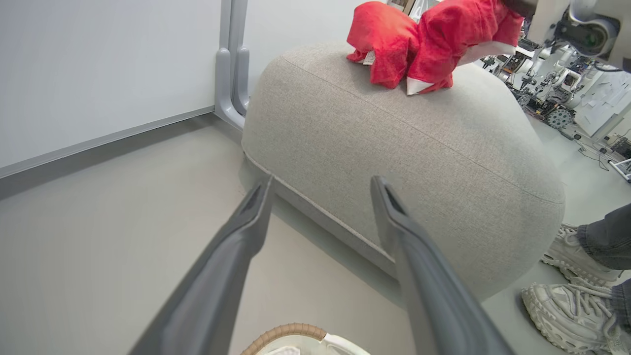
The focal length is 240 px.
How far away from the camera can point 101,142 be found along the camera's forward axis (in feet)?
1.571

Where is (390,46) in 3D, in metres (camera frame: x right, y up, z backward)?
(0.102, 0.170, -0.333)

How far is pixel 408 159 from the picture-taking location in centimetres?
34.7

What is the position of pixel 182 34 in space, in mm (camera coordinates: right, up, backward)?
(-284, 284, -501)

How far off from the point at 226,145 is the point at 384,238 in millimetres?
660

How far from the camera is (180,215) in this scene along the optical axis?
484 mm

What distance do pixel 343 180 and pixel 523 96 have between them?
279.3 centimetres

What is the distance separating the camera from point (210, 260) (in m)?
0.066

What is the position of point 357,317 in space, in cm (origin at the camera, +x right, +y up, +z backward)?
(7.7, -27.9, -44.6)

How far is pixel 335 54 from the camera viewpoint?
42.9cm

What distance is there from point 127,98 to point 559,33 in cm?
69.6

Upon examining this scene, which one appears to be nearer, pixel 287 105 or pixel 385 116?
pixel 385 116

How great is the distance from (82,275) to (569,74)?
3.879 meters

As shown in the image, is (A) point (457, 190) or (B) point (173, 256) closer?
(A) point (457, 190)

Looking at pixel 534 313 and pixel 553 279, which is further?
pixel 553 279

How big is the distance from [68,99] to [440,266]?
585mm

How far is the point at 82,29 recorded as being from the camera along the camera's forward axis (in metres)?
0.359

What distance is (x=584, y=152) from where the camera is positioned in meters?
2.159

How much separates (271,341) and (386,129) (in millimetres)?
306

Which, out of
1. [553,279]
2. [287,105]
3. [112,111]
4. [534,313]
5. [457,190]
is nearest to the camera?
[457,190]

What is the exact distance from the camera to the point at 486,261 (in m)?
0.345

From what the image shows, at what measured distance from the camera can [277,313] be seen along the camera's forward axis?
1.343 ft

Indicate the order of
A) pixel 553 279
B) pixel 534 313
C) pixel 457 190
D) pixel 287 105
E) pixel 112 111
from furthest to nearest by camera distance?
pixel 553 279 → pixel 534 313 → pixel 112 111 → pixel 287 105 → pixel 457 190
